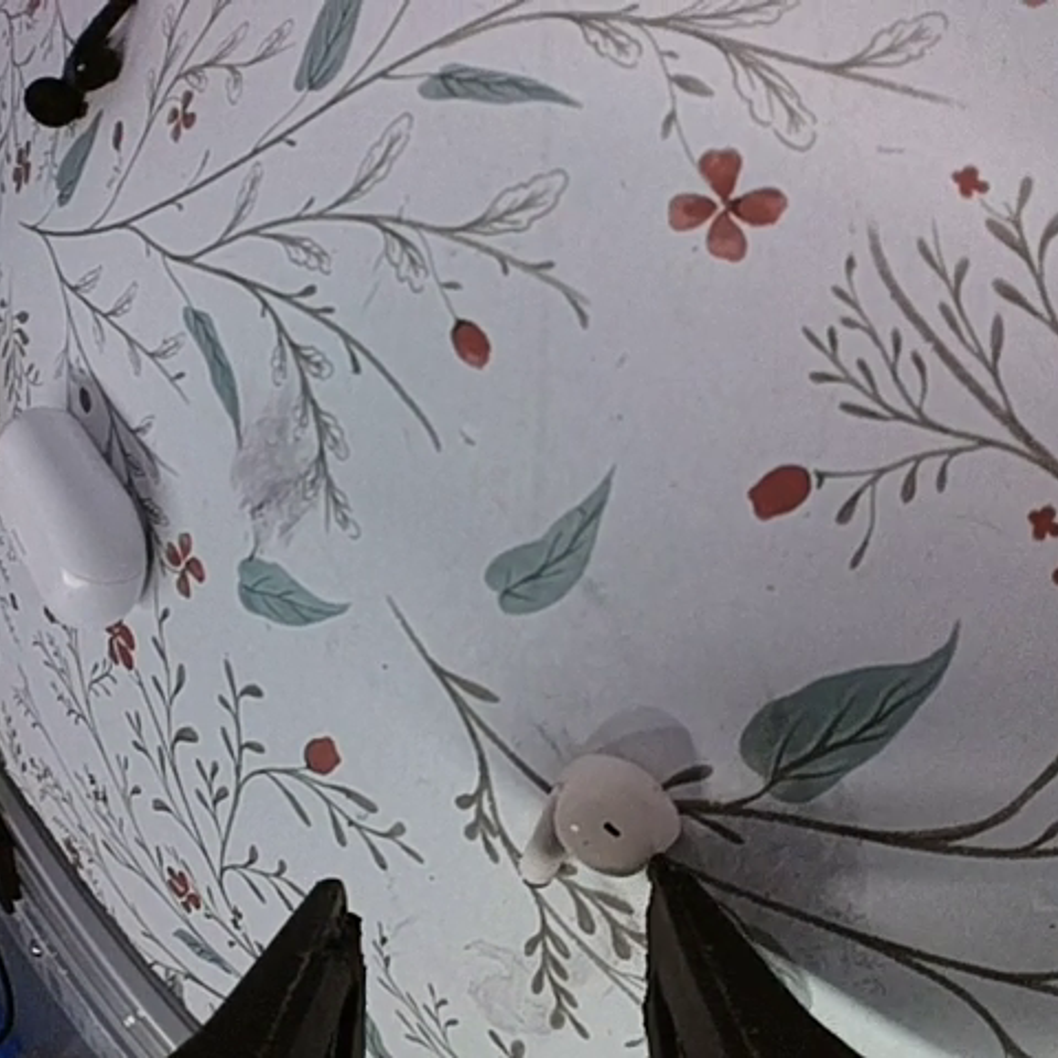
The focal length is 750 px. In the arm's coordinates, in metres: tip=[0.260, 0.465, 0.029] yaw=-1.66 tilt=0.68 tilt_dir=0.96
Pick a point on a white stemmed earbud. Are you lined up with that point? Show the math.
White stemmed earbud: pixel (609, 816)
Spot straight below the gripper: (565, 853)
Offset right in the image ≈ 0.008 m
Offset up in the image ≈ 0.010 m
Image right, in the arm's axes = (cos(yaw), sin(yaw)) = (cos(-1.66), sin(-1.66)) = (-0.089, -0.996)
Image up, in the arm's axes = (-sin(yaw), cos(yaw)) = (0.996, -0.089)
Move = offset right · image right + offset up · image up = 0.008 · (-0.089, -0.996) + 0.010 · (0.996, -0.089) = (0.009, -0.009) m
New position = tip + move = (0.260, 0.465) + (0.009, -0.009) = (0.269, 0.456) m
Distance to move = √(0.009² + (-0.009)²) = 0.013 m
Lined up (within 0.02 m)? 0.013 < 0.02, so yes
